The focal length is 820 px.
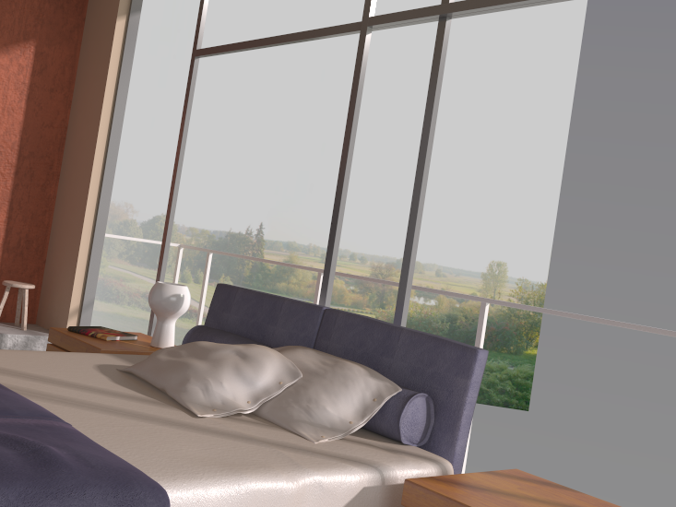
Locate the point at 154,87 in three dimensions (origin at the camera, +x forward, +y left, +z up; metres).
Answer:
(22.86, 5.21, 4.72)

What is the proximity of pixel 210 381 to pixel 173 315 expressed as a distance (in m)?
1.35

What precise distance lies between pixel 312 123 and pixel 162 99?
430 cm

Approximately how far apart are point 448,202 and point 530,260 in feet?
9.32

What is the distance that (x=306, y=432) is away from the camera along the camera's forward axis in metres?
2.77

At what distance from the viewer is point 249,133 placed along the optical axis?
2300cm

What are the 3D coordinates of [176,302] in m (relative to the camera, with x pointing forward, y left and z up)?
(4.23, 0.84, -0.26)

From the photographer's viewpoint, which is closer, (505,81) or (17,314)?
(17,314)

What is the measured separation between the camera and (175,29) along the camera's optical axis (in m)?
22.9

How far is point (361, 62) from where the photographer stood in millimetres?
4173

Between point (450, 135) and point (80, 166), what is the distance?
18028mm

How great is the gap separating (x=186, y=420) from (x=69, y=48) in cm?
466

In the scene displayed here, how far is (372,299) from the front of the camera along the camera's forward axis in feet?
76.2

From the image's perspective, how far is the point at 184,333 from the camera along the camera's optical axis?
2294cm

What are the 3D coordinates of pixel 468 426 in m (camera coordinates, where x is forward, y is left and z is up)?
(2.93, -0.46, -0.61)

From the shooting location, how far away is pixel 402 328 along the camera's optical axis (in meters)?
3.22

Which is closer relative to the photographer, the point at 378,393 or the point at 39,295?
the point at 378,393

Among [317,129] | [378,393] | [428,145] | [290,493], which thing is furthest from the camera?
[317,129]

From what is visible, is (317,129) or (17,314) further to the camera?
(317,129)

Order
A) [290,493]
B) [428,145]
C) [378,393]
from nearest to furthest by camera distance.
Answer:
[290,493], [378,393], [428,145]

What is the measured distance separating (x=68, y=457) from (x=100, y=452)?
0.17 metres

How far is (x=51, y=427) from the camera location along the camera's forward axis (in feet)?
7.51

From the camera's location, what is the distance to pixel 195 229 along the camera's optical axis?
22.9m
